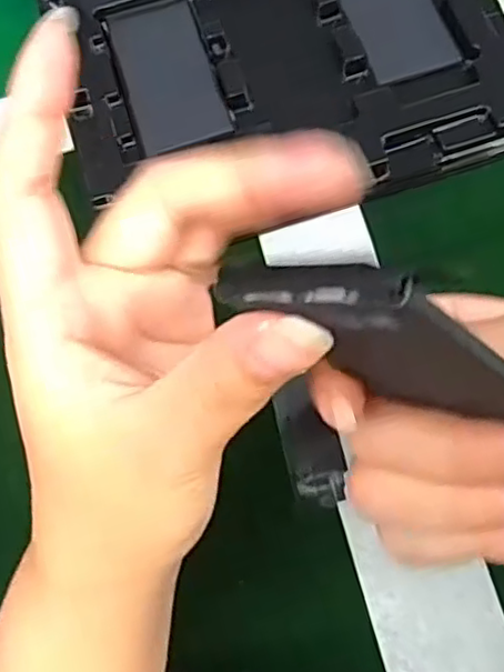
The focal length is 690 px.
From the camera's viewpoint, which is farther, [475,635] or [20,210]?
[475,635]

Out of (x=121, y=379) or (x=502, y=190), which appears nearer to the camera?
(x=121, y=379)

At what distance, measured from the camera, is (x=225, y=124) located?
318 mm

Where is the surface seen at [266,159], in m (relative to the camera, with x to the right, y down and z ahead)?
(0.004, -0.043, 0.162)

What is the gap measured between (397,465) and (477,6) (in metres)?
0.248

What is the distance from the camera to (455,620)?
11.58 inches

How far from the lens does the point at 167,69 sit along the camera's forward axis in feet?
1.069

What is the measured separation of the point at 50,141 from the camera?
162 millimetres

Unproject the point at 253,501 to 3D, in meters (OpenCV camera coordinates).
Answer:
(0.000, 0.069, 0.310)

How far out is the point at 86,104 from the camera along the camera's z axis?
0.320 m

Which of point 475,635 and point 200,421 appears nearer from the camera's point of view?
point 200,421

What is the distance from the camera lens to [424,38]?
12.71 inches

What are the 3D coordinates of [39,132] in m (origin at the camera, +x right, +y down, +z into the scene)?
(-0.051, -0.049, 0.159)

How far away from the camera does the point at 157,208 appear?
174mm

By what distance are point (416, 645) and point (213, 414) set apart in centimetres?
18.7

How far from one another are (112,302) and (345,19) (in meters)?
0.227

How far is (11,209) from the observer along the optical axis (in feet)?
0.535

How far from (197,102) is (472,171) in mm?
136

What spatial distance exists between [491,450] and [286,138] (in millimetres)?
91

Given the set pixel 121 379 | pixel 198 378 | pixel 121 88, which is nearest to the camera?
pixel 198 378

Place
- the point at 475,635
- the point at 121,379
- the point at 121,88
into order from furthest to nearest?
1. the point at 121,88
2. the point at 475,635
3. the point at 121,379

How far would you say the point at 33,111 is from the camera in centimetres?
15.6

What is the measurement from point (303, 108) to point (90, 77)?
0.349ft
